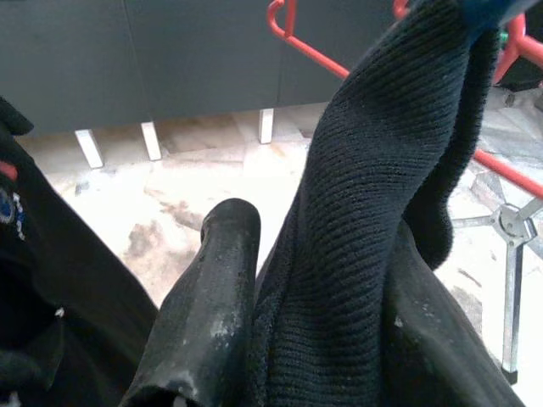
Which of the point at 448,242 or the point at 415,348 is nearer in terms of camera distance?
the point at 415,348

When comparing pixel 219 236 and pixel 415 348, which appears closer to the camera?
pixel 415 348

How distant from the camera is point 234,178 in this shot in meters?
1.073

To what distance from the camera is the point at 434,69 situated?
6.1cm

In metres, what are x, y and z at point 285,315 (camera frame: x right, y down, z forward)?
(0.003, 0.021, 0.066)

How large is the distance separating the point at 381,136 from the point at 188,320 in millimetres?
48

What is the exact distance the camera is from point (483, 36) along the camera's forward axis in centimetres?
6.2

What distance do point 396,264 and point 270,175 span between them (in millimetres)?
1033

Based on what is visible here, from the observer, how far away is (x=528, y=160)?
123.5 centimetres

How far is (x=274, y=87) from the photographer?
93.8 cm

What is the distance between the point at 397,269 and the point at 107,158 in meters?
1.188

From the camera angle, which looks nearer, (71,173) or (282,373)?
(282,373)

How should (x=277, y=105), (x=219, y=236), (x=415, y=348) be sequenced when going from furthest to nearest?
1. (x=277, y=105)
2. (x=219, y=236)
3. (x=415, y=348)

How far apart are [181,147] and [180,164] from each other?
0.091m

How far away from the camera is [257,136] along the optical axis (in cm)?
122.3

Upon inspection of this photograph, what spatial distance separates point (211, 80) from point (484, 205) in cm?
90.2

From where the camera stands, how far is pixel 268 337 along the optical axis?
6.4 centimetres

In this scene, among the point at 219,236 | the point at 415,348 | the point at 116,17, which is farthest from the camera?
the point at 116,17

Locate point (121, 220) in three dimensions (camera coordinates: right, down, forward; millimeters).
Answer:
(-414, 40, 940)

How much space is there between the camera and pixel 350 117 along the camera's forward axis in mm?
68

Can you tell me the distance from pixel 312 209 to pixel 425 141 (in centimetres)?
2.5

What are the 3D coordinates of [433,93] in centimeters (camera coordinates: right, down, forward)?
(3.0, -2.1, 6.2)

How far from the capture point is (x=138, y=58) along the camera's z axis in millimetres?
786
